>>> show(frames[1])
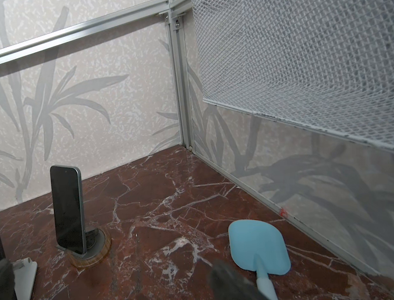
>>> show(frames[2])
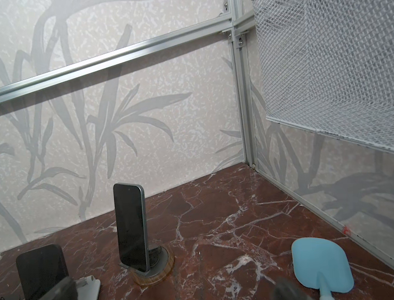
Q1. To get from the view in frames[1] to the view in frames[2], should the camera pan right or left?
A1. Left

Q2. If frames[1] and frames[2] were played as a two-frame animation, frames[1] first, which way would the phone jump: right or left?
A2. Right

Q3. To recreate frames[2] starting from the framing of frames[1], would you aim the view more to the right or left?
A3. Left

